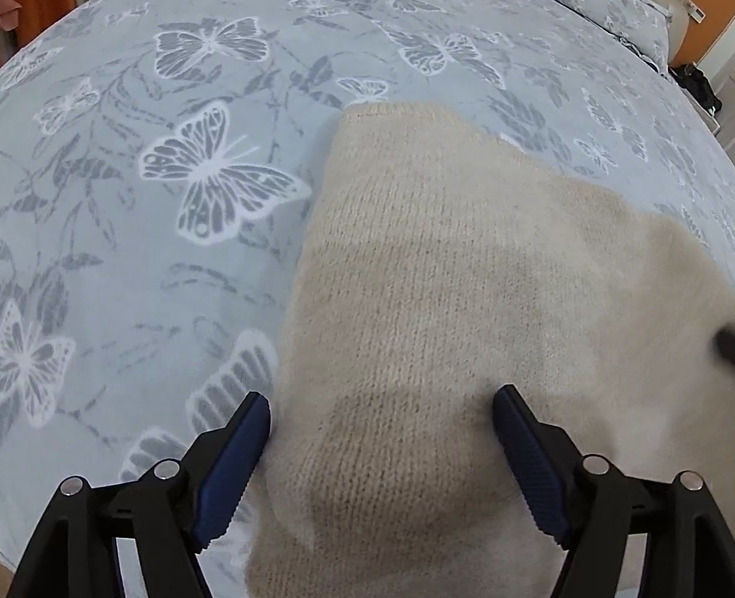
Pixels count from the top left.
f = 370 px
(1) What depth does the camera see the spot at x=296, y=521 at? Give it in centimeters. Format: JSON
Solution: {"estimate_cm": 9.4}
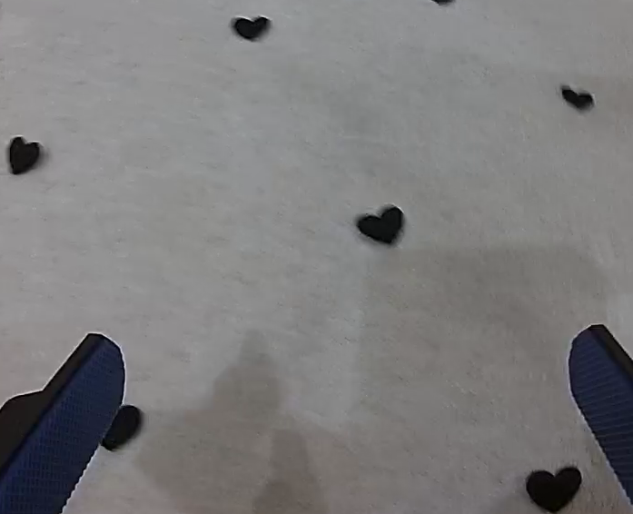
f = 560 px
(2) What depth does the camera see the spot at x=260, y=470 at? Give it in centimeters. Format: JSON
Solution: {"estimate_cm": 18.9}
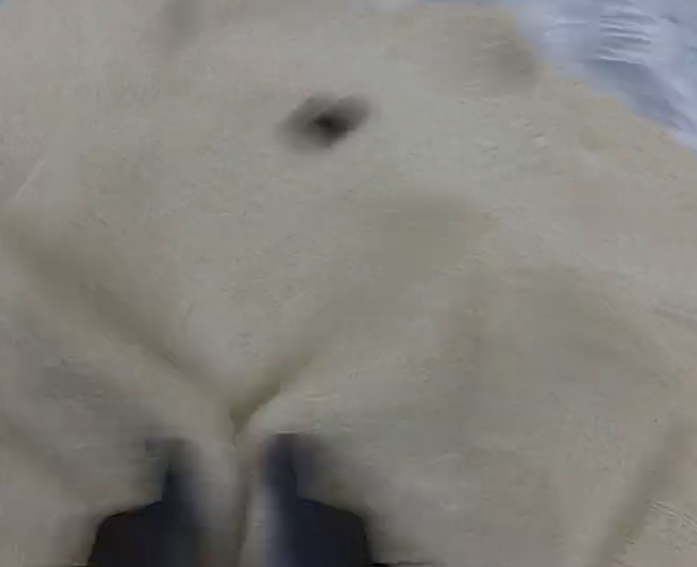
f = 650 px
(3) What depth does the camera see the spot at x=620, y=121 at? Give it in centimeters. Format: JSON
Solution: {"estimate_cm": 22.4}
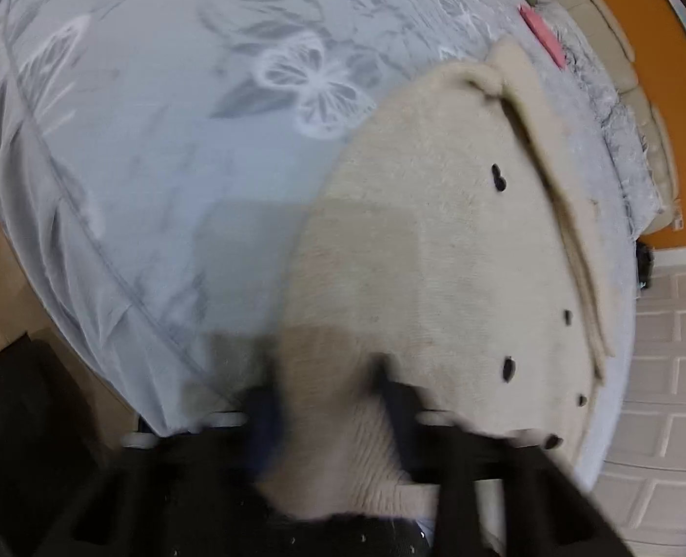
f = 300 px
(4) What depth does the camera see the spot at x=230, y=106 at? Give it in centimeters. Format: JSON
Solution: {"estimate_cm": 10.6}
